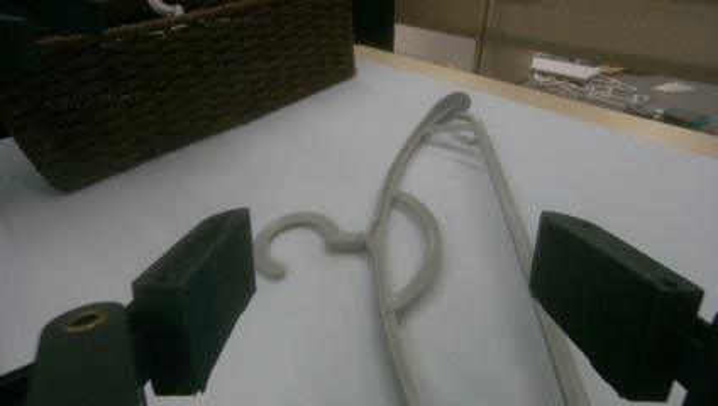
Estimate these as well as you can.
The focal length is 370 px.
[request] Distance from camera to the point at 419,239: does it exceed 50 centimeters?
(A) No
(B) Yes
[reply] (A)
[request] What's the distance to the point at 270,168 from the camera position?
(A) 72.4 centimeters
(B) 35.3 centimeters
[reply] (B)
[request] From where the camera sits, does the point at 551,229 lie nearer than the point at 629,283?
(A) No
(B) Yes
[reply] (A)
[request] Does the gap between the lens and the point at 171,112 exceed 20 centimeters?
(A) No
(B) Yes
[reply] (B)
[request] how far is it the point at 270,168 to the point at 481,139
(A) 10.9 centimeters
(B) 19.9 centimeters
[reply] (B)
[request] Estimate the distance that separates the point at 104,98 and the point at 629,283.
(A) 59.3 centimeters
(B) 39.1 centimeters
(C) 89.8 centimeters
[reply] (B)
